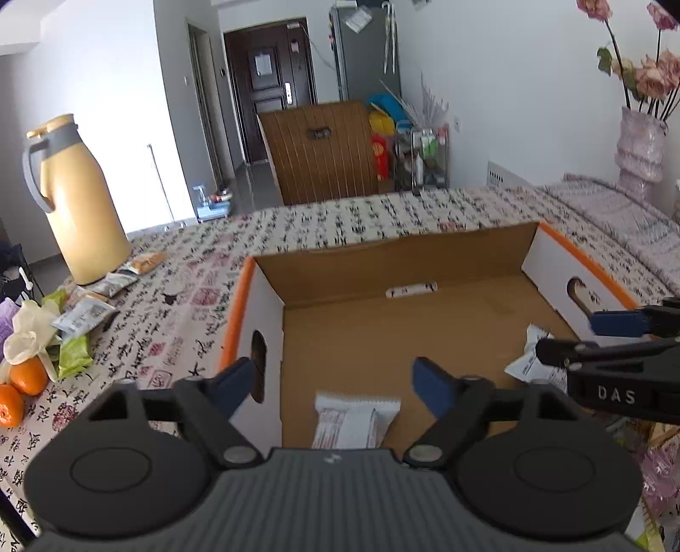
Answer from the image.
**camera to the spot at pixel x=445, y=246 distance pls
I need it in inches.**
12.4 in or so.

**What's the distance between the spot at pixel x=397, y=281 and the spot at pixel x=445, y=246? I need it in inches.**
About 2.5 in.

**Checking: how far is the spot at pixel x=224, y=350 from my camera right now? I need it in inches.**
About 7.8 in from the camera.

